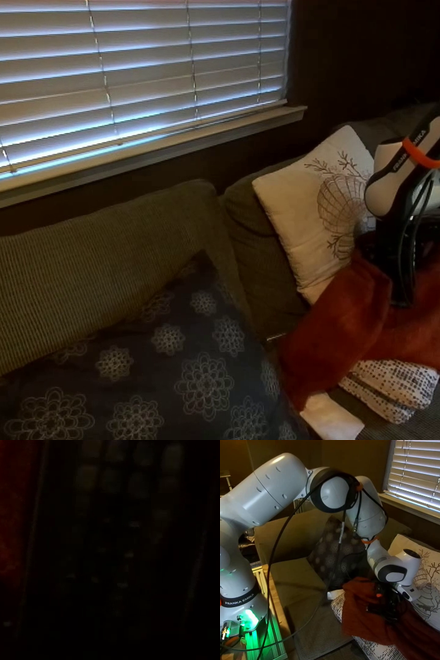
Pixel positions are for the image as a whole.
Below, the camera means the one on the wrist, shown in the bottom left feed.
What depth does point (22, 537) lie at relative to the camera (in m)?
0.15

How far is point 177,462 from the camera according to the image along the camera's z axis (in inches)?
5.65

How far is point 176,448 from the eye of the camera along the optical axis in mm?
143

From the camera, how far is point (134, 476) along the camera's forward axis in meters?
0.14

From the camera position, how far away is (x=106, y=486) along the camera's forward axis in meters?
0.14

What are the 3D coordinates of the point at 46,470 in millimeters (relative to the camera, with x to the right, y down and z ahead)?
(-17, -22, 141)

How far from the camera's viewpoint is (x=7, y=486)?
143mm

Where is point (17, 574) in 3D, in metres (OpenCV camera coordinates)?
(-0.027, 0.007, 0.147)

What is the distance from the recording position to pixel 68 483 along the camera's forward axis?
142 millimetres

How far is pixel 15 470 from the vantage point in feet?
0.47
